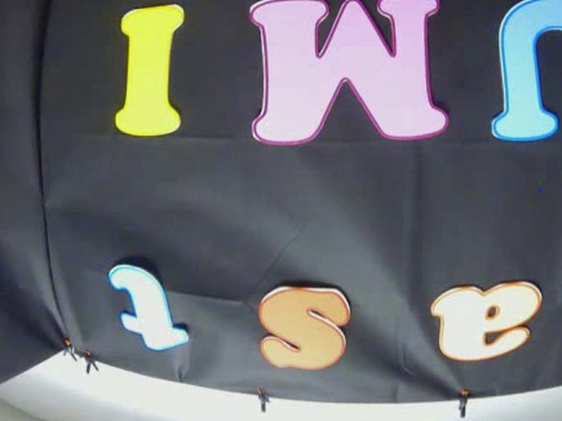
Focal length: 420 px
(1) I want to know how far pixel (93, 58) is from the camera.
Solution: 0.821 m.
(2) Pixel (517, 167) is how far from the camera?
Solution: 0.711 m.
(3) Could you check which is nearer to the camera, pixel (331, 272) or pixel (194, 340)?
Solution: Pixel (331, 272).
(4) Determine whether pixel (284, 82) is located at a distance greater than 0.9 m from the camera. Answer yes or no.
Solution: No.
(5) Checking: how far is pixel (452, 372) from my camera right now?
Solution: 0.929 m.
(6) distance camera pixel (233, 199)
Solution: 0.861 m.
